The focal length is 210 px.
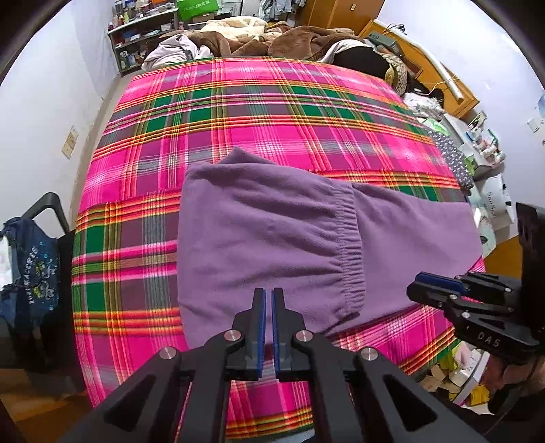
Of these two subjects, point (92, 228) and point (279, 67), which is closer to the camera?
point (92, 228)

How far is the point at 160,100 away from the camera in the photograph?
303 mm

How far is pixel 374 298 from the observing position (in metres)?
0.23

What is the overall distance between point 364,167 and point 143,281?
357mm

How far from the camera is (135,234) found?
0.716 feet

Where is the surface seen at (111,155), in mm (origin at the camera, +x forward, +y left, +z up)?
(249, 264, 134)

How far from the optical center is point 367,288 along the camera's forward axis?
23.2 centimetres

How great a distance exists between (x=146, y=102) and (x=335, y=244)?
1.424 ft

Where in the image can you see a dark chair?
(51, 199)

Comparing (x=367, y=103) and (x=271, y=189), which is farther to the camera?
(x=367, y=103)

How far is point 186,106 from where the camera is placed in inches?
11.84

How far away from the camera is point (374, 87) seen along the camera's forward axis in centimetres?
44.1

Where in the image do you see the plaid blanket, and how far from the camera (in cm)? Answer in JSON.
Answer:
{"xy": [237, 112], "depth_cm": 30.6}

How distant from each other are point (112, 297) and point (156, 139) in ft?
0.79

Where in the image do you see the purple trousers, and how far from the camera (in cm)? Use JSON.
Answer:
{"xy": [272, 232], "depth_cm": 21.8}

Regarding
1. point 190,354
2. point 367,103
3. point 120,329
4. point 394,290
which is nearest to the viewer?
point 190,354

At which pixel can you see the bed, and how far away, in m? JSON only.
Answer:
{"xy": [272, 112], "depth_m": 0.317}

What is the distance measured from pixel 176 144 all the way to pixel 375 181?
315mm

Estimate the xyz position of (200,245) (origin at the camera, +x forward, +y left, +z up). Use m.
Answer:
(0.206, 0.074, -0.008)

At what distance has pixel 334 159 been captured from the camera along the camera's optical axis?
298mm

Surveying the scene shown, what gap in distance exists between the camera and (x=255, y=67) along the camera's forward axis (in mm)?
377
